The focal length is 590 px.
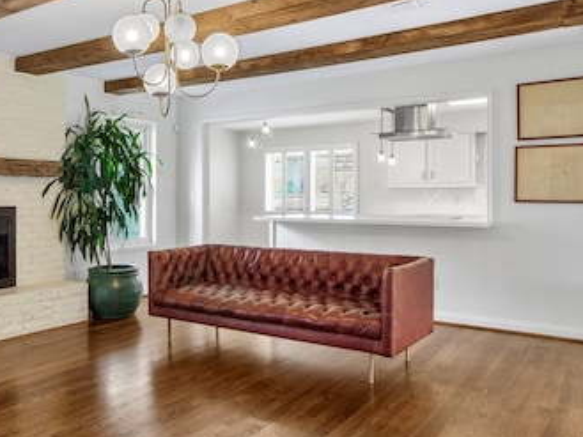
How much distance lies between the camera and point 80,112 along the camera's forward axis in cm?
609

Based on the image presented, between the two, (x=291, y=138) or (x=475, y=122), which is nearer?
(x=475, y=122)

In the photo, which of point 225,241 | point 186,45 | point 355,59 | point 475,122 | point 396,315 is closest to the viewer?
point 186,45

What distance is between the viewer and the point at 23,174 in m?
5.20

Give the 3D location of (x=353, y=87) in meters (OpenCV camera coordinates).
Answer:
(0.62, -1.38, 6.28)

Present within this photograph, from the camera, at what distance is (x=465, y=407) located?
369 cm

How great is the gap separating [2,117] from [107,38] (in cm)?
143

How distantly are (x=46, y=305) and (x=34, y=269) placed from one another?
46 centimetres

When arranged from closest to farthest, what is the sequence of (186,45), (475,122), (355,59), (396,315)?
1. (186,45)
2. (396,315)
3. (355,59)
4. (475,122)

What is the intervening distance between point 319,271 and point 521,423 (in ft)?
6.24

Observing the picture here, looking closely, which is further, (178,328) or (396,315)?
(178,328)

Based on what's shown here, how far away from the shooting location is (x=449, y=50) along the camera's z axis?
213 inches

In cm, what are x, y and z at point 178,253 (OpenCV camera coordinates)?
(-100, 30, 512)

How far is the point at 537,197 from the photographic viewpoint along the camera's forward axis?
5485 mm

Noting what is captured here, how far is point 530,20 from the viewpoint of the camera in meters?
4.30

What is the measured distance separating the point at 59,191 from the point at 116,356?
6.80ft

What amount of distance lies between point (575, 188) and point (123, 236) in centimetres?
447

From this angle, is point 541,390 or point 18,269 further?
point 18,269

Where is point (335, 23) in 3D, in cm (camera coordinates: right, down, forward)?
(32, -147, 447)

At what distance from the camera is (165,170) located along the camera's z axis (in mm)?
7263

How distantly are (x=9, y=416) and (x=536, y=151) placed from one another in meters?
4.61

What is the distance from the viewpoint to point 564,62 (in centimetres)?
534

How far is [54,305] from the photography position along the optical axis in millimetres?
5270
